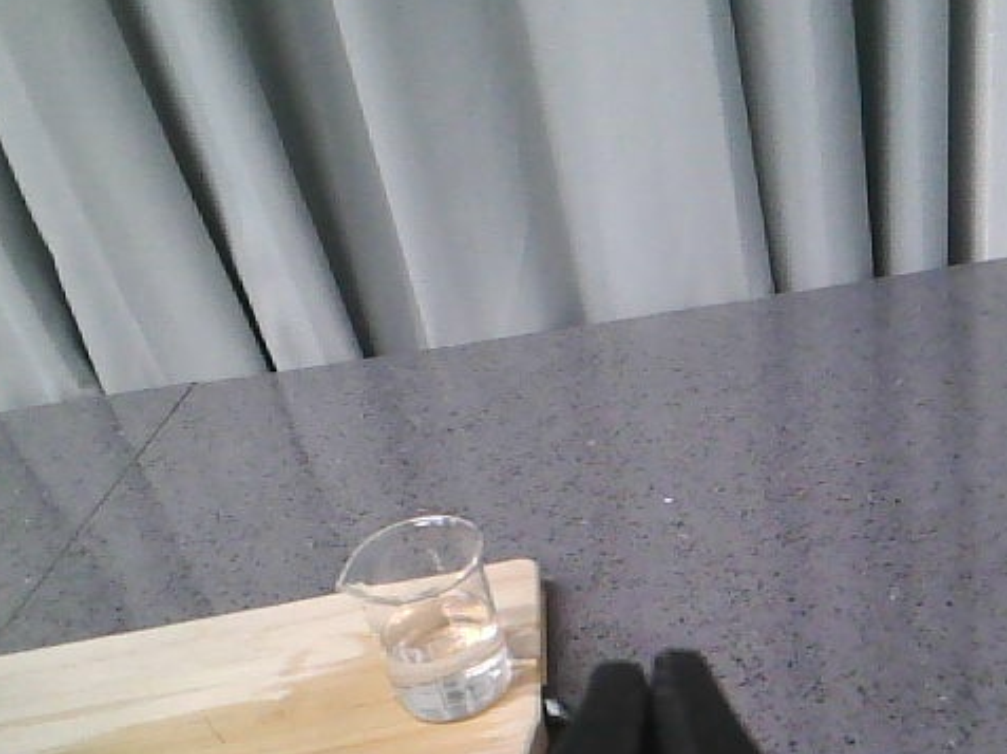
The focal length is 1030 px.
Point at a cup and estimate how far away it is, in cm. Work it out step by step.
Pixel: (419, 577)
Endpoints: (389, 527), (489, 706)
Span in pixels = sqrt((489 - 389)**2 + (706 - 527)**2) = 205 px
Physical span ~ 7.6 cm
Distance from the camera = focal length * physical span / span in pixels = 1030 * 7.6 / 205 = 38.2 cm
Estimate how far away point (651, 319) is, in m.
0.72
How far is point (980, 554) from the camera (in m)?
0.45
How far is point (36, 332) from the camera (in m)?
0.72
